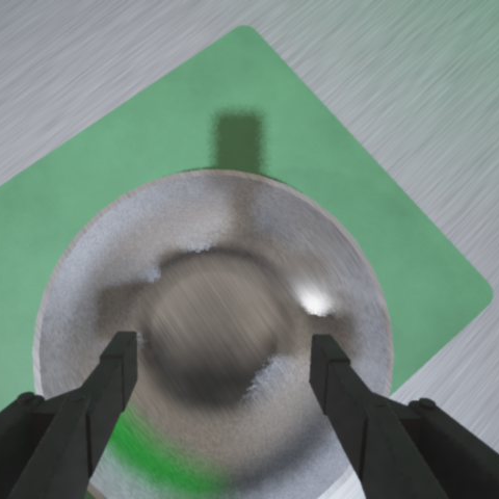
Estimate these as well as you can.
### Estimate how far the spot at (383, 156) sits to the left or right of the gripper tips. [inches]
4.2 in right

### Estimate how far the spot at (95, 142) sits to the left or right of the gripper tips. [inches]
3.3 in left

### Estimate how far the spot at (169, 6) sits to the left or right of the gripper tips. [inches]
1.5 in left

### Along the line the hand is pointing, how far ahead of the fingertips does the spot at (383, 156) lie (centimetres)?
9.2 cm

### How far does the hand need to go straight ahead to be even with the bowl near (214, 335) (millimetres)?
44 mm

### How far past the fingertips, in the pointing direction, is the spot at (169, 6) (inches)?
5.1 in

